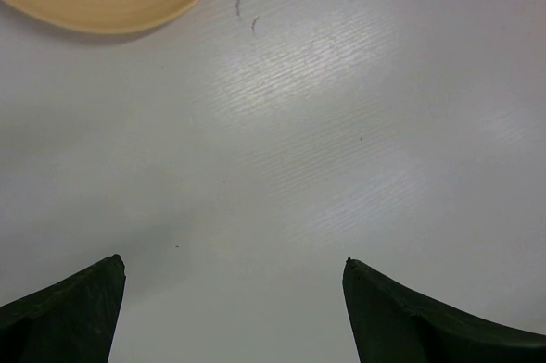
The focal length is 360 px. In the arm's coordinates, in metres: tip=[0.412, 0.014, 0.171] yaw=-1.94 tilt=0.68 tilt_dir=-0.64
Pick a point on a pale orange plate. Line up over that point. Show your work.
Pale orange plate: at (87, 16)
Where the gripper would land: (203, 204)
Offset right in the image ≈ -0.073 m
Offset up in the image ≈ 0.133 m
Image right, in the arm's axes = (cos(yaw), sin(yaw)) = (cos(-1.94), sin(-1.94)) = (-0.361, -0.933)
Image up, in the arm's axes = (-sin(yaw), cos(yaw)) = (0.933, -0.361)
Move = offset right · image right + offset up · image up = -0.073 · (-0.361, -0.933) + 0.133 · (0.933, -0.361) = (0.150, 0.020) m
Target = tip + move = (0.412, 0.014) + (0.150, 0.020) = (0.562, 0.034) m
Length of the move = √(0.150² + 0.020²) = 0.151 m
Lined up before moving (within 0.02 m)? 0.151 ≥ 0.02, so no
